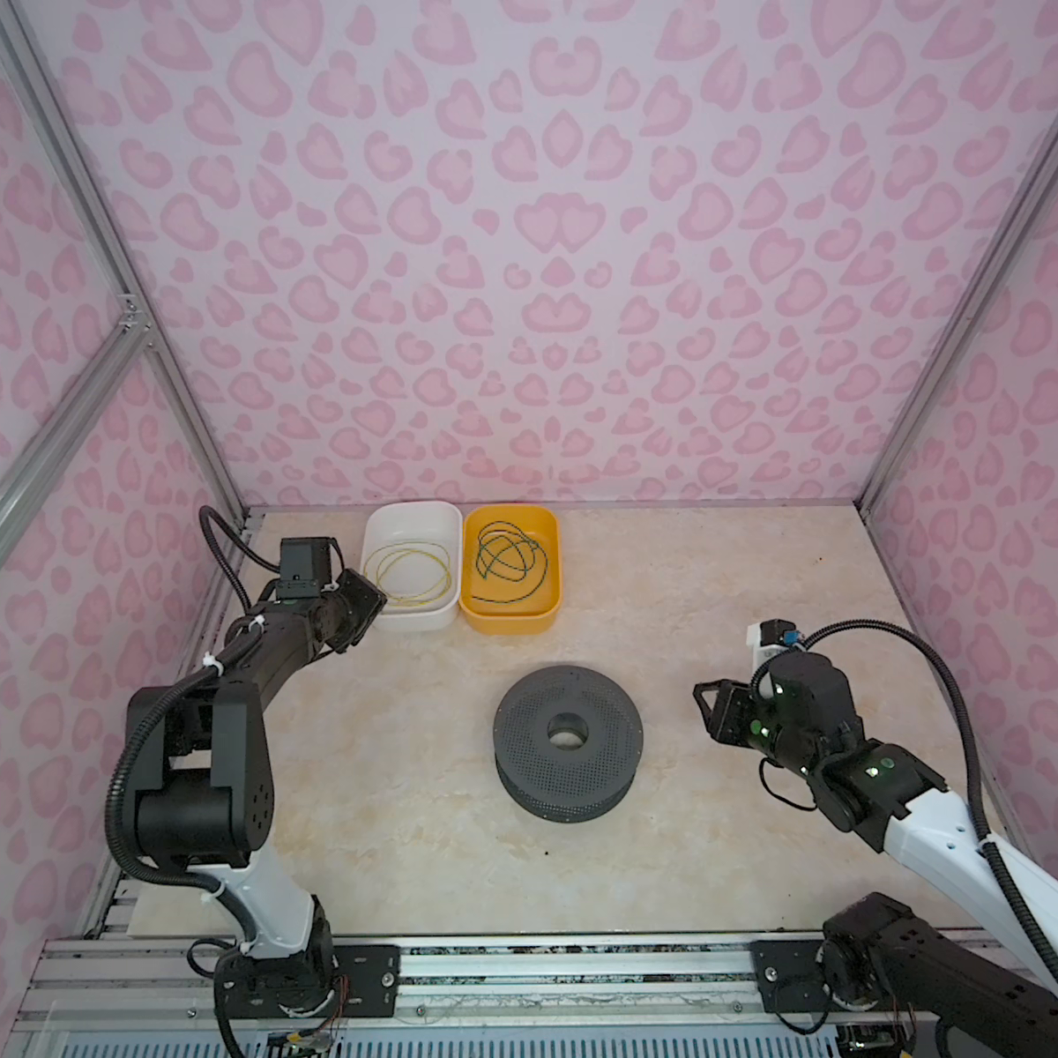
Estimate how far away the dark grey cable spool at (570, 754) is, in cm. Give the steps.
Physical size ≈ 17.9 cm
Edges: (570, 685), (570, 823)
Apparent size = 823 − 685 = 138 px
Focal length ≈ 660 px
Depth = focal length × physical size ÷ apparent size = 660 × 17.9 ÷ 138 = 85.6 cm
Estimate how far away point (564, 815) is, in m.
0.873
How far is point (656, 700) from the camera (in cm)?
98.3
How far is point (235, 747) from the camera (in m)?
0.488
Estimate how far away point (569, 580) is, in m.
1.127
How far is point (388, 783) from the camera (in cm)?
90.6
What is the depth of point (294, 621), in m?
0.667
